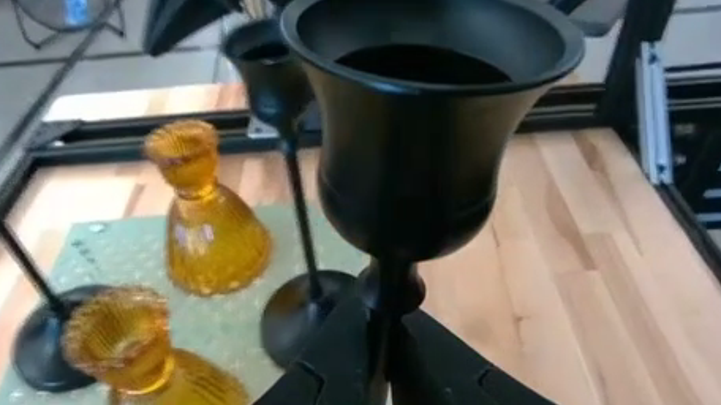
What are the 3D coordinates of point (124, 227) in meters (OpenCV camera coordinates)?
(-0.245, 0.025, 0.514)

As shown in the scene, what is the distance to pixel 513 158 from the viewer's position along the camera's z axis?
1.846 feet

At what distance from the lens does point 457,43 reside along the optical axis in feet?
0.31

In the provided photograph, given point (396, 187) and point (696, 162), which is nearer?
point (396, 187)

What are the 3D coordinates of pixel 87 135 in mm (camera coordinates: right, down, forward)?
(-342, -84, 625)

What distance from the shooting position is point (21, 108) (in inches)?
85.64

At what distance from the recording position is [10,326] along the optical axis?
426mm

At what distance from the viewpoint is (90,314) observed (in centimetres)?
17.2

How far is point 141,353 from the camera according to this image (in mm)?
171

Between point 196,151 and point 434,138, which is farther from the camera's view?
point 196,151

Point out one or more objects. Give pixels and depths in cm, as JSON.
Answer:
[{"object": "black candle stick holder", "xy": [422, 102], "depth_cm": 6.7}]

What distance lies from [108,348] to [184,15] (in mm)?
282

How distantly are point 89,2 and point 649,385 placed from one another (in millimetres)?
2952

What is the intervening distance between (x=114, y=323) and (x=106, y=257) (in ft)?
1.15

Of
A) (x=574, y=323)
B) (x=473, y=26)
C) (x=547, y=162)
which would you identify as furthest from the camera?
(x=547, y=162)

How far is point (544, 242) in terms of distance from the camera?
0.47m

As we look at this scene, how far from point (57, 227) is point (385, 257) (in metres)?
0.54

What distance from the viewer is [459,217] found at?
81 mm
